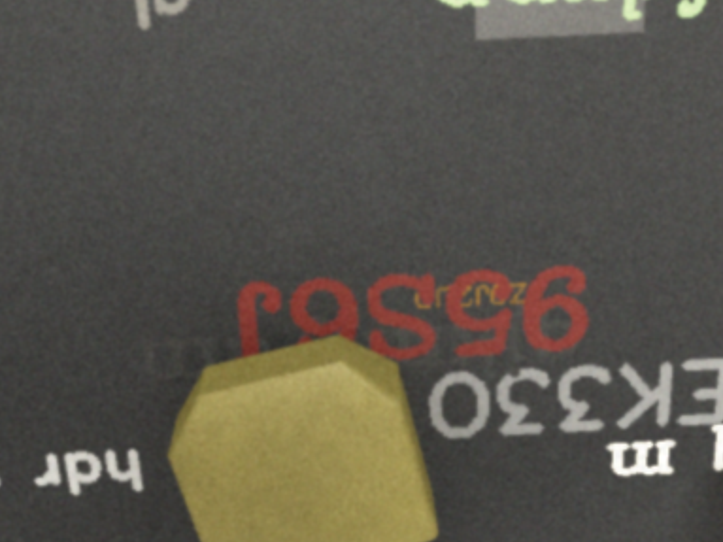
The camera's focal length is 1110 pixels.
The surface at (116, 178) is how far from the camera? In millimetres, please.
about 123 mm
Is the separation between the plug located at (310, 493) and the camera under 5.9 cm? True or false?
false
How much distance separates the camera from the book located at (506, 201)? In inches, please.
about 4.9 in
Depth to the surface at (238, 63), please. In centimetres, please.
about 11.8 cm
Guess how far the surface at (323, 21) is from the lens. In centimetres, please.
about 11.7 cm
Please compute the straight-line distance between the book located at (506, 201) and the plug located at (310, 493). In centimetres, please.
about 4.0 cm
